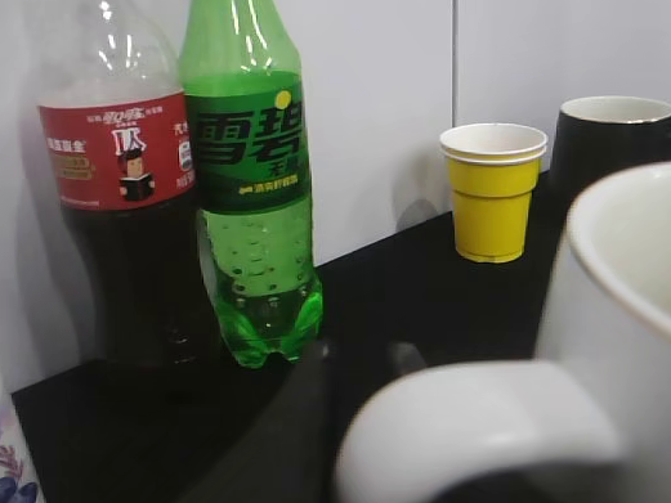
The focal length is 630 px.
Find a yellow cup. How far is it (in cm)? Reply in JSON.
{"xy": [493, 160], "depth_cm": 41.4}
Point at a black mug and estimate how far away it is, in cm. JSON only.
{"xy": [605, 134], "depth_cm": 46.2}
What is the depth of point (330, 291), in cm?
42.2
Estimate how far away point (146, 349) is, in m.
0.304
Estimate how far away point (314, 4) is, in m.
0.404
